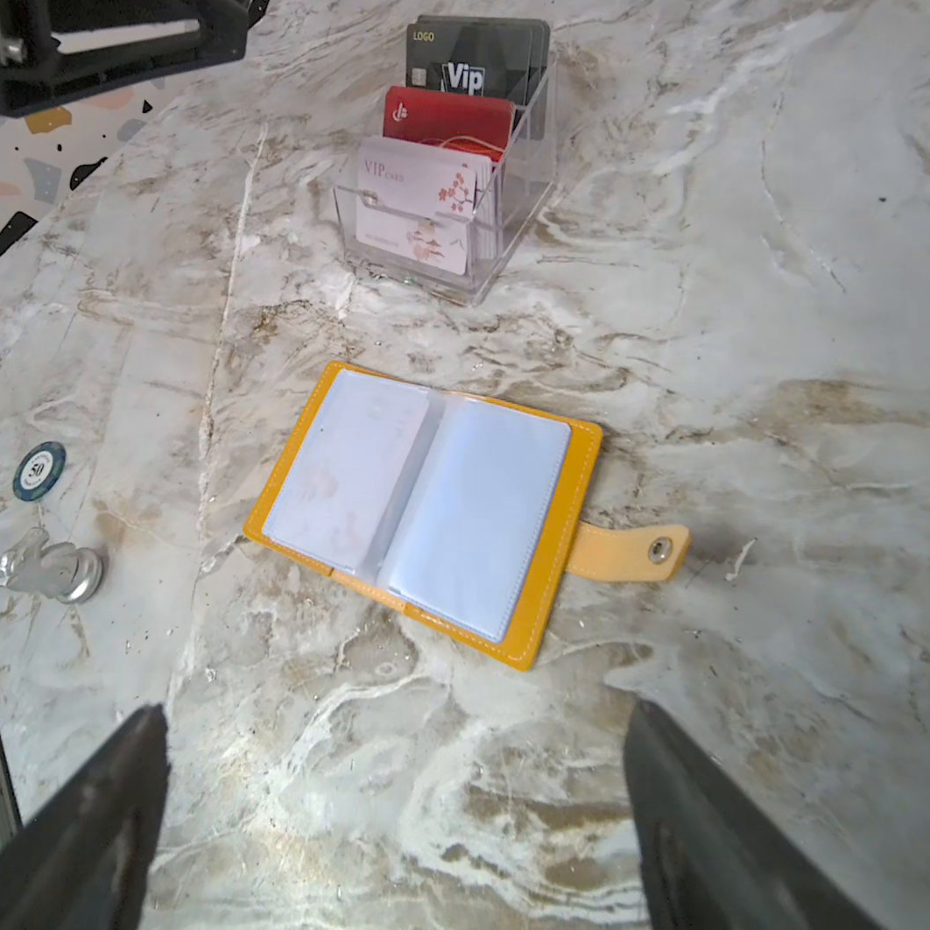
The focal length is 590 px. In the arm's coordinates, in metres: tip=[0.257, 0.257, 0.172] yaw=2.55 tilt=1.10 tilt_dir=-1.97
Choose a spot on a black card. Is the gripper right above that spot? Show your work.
Black card: pixel (476, 52)
Spot straight below the gripper: (538, 785)
Offset right in the picture ≈ 0.023 m (as if seen from straight overhead; perspective puts the point's pixel left of the landing spot)
Offset up in the picture ≈ 0.324 m
Picture right, in the arm's axes = (cos(yaw), sin(yaw)) = (cos(2.55), sin(2.55)) = (-0.830, 0.558)
Picture up, in the arm's axes = (-sin(yaw), cos(yaw)) = (-0.558, -0.830)
Move = offset right × picture right + offset up × picture up = 0.023 × (-0.830, 0.558) + 0.324 × (-0.558, -0.830) = (-0.200, -0.256) m
New position = tip + move = (0.257, 0.257) + (-0.200, -0.256) = (0.057, 0.001) m
Distance to move = √((-0.200)² + (-0.256)²) = 0.325 m
Lined up (within 0.02 m)? 0.325 ≥ 0.02, so no
